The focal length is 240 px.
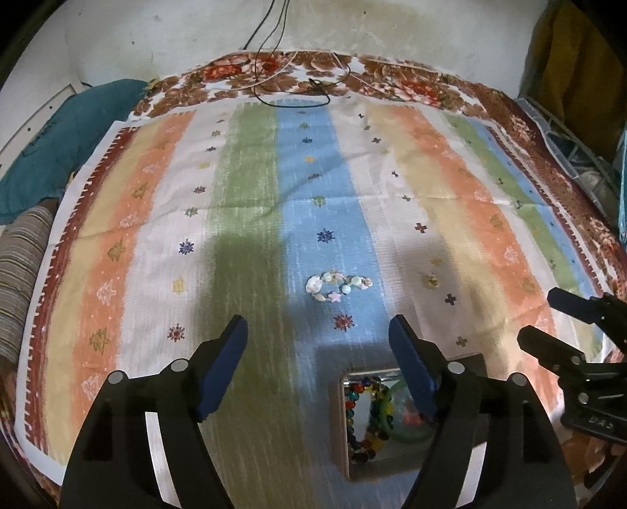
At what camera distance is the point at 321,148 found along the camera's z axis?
0.416 metres

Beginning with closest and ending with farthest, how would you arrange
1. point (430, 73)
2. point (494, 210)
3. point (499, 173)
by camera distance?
1. point (494, 210)
2. point (499, 173)
3. point (430, 73)

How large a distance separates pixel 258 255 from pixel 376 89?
26.37 inches

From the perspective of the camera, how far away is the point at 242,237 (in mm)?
301

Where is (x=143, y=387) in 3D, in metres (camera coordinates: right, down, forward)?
(-0.063, 0.046, 0.060)

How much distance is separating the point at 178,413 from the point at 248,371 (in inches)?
7.00

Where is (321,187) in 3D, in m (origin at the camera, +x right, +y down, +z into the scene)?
(0.005, -0.108, 0.357)

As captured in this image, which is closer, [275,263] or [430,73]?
[275,263]

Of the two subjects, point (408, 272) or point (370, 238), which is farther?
point (370, 238)

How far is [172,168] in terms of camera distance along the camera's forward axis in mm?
370

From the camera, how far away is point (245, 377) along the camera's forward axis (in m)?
0.209

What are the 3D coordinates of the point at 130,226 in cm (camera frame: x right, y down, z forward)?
(-29.7, -5.0, 29.5)

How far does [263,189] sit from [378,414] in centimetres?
33.4

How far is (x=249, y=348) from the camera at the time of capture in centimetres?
22.6

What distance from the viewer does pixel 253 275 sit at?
27.4cm

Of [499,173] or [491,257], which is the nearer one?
[491,257]

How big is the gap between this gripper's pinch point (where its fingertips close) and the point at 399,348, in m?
0.049

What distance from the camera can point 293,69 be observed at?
62.5 centimetres

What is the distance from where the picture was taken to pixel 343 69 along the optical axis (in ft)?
2.045

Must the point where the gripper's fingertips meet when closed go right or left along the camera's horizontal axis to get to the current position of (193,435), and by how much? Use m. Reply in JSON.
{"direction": "left", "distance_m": 0.032}

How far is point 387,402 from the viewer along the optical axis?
20.5 centimetres

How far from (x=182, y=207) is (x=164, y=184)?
8.5 centimetres

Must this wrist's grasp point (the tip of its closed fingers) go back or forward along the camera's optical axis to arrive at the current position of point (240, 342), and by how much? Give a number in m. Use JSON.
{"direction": "back", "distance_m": 0.025}

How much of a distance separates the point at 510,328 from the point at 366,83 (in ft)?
2.505

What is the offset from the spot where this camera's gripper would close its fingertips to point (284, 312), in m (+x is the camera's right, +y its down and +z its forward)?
(-0.036, 0.023, 0.122)

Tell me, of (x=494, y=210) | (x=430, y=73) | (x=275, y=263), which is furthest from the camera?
(x=430, y=73)

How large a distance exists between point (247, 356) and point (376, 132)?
0.487 metres
